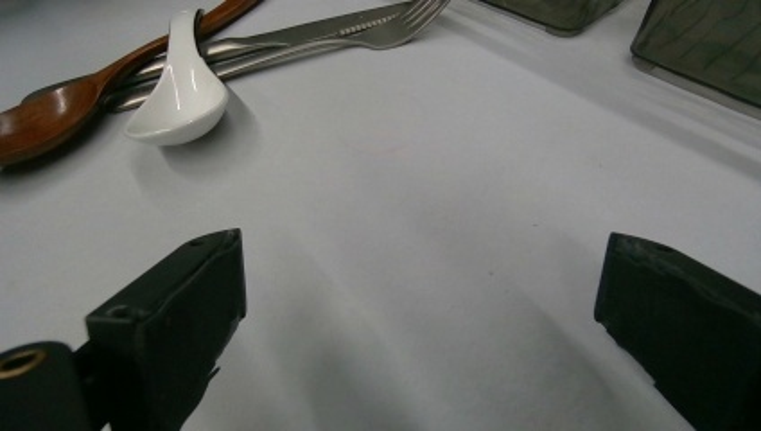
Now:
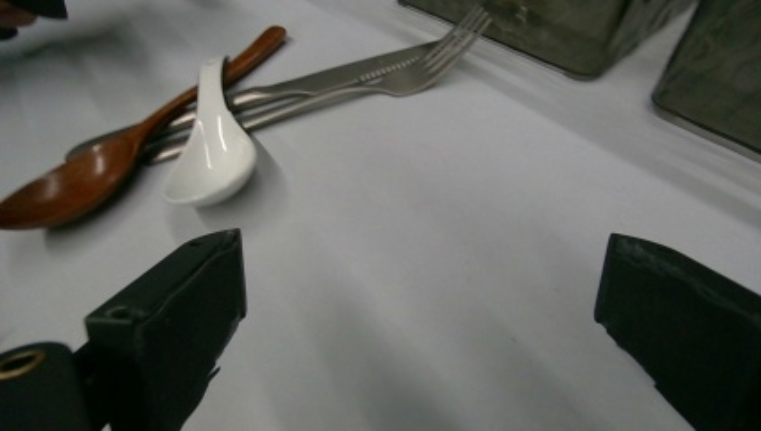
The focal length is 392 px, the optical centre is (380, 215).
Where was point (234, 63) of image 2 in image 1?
[208, 16]
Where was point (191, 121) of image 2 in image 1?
[160, 69]
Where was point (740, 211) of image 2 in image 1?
[716, 153]
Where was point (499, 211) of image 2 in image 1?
[479, 154]
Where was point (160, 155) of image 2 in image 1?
[126, 102]
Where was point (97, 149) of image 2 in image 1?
[57, 93]
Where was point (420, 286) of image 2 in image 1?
[396, 224]
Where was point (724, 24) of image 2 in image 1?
out of view
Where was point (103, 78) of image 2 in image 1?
[68, 30]
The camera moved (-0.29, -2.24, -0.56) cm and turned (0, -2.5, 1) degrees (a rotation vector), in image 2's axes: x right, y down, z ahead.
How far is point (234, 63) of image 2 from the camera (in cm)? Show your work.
Same point in image 1: (208, 16)
Lens distortion: small
Corrected for the turn = (208, 16) rotated by (0, 2.5, -1) degrees = (225, 22)
Parallax in y = 22 - 63 = -41 px
Pixels from centre = 22 - 215 = -193 px
Depth = (focal length * move down - pixels from centre * move ahead) / parallax = (392 * (-2.24) - (-193) * (-0.56)) / (-41) = (-878.08 - 108.08) / (-41) = -986.16 / (-41) = 24.1 cm
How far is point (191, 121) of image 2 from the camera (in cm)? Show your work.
Same point in image 1: (160, 69)
Lens distortion: small
Corrected for the turn = (160, 69) rotated by (0, 2.5, -1) degrees = (180, 76)
Parallax in y = 76 - 121 = -45 px
Pixels from centre = 76 - 215 = -139 px
Depth = (focal length * move down - pixels from centre * move ahead) / parallax = (392 * (-2.24) - (-139) * (-0.56)) / (-45) = (-878.08 - 77.84) / (-45) = -955.92 / (-45) = 21.2 cm
